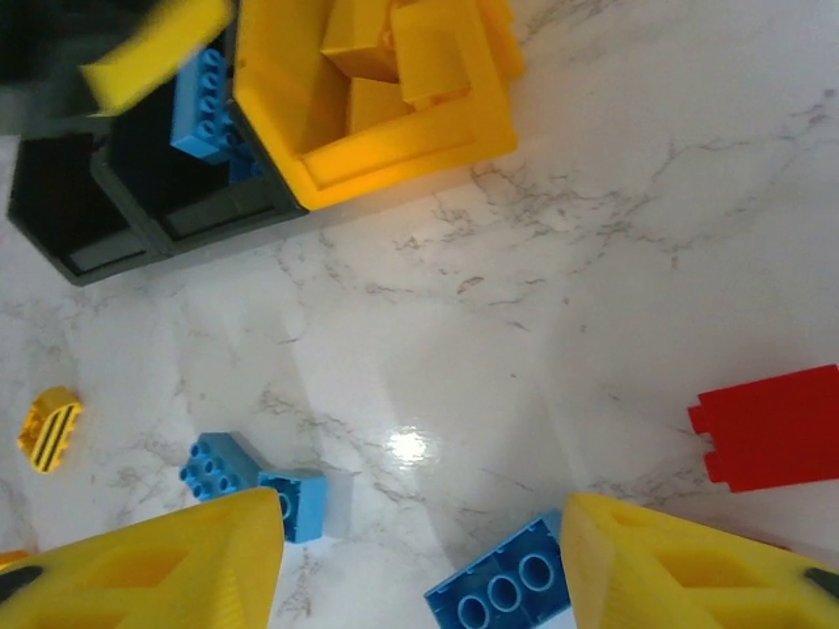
(1) To separate the red lego at (x=774, y=425) from the gripper, is it good advice to move the red lego at (x=774, y=425) toward the camera image's left?
Solution: No
(2) Cutting the print down the middle and keeping only the left piece, would you still have most of the red lego at (x=774, y=425)?
Solution: No
